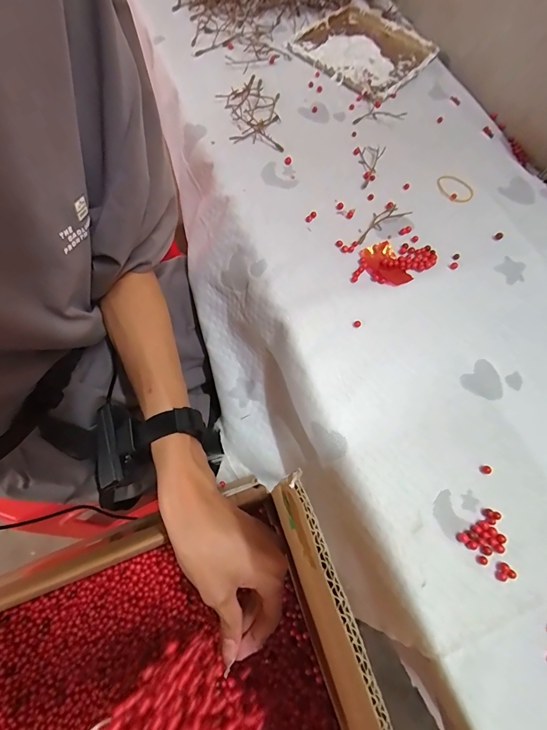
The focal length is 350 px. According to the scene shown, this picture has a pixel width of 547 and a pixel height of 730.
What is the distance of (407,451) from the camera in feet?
1.115

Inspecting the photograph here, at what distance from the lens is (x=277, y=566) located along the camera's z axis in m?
0.267

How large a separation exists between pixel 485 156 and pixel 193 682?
687 mm

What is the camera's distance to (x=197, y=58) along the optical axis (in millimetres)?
532

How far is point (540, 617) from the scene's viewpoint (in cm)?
30.1

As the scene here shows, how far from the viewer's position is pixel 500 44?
497 millimetres

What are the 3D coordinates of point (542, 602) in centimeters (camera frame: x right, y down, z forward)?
(23.4, 20.6, 30.6)

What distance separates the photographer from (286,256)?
40.0 centimetres

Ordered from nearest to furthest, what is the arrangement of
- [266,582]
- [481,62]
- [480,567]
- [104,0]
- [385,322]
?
[104,0], [266,582], [480,567], [385,322], [481,62]

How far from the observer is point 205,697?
25.6 centimetres

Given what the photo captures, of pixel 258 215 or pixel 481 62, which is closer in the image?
pixel 258 215

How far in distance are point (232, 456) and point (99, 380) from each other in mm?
192

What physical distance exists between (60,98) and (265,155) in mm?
318

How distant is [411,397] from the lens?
360 millimetres

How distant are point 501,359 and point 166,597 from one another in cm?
46.1

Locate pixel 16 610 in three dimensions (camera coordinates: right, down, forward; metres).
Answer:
(-0.289, 0.277, 0.396)

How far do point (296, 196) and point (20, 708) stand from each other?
671mm

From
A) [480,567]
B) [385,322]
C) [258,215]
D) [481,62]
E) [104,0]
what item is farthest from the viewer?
[481,62]

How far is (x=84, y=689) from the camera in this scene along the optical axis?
1.348 ft

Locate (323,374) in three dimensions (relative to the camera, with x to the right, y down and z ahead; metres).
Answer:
(0.050, 0.009, 0.353)

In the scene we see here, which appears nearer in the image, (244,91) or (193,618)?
(193,618)

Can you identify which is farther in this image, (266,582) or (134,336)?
(134,336)

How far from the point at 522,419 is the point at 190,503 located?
0.339m
